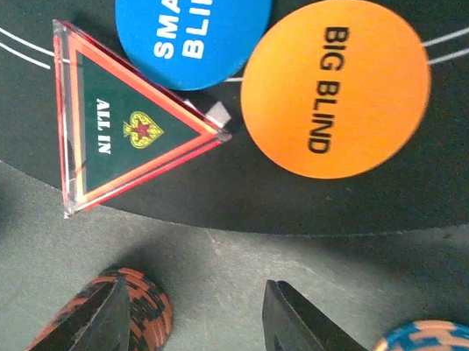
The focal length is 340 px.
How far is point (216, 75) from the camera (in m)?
0.104
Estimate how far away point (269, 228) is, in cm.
11.5
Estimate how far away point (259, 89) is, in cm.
10.2
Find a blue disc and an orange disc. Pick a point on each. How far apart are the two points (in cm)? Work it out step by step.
Blue disc: pixel (191, 24), depth ≈ 10.3 cm
Orange disc: pixel (335, 90), depth ≈ 9.4 cm
Offset in the image plane ≈ 4.5 cm
Depth offset = 10.3 − 9.4 = 0.9 cm
Distance = √(offset in the image plane² + depth offset²) = √(4.5² + 0.9²) = 4.6 cm
